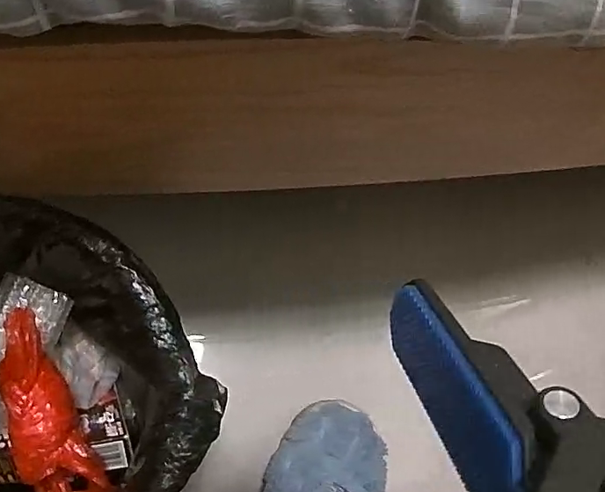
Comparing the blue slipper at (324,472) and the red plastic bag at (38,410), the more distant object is the blue slipper.
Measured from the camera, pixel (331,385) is 24 inches away.
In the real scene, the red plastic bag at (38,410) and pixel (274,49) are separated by 12 inches, point to point.
